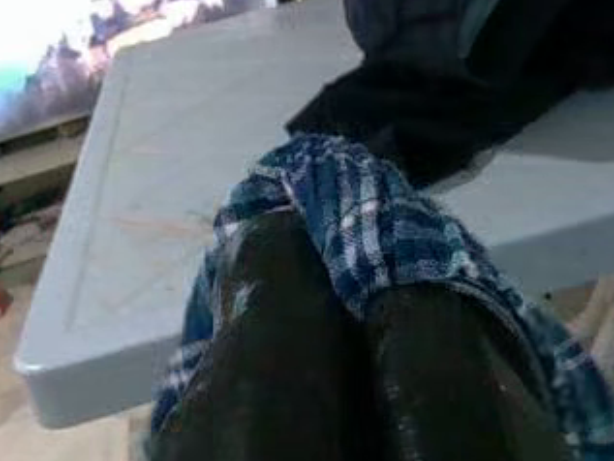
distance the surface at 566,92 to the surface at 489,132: 80 mm.
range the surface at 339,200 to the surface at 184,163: 569 mm.
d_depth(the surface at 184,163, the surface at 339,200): 557 mm.
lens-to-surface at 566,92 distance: 559 mm.
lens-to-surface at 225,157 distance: 633 mm.
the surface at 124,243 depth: 532 mm.
